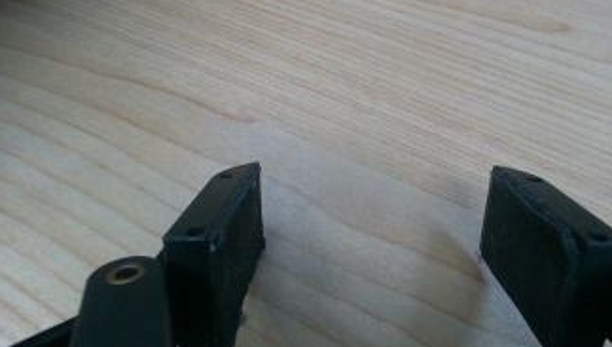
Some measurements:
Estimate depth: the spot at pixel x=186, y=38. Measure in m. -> 0.146 m from the camera.
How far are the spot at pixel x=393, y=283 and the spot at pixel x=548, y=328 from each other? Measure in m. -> roughly 0.041 m
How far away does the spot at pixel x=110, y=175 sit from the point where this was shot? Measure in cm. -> Roughly 11.8 cm from the viewpoint.
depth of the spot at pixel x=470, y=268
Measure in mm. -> 107 mm from the camera.
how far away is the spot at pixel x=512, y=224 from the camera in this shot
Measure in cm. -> 8.0 cm from the camera.
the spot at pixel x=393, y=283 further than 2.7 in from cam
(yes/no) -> Yes
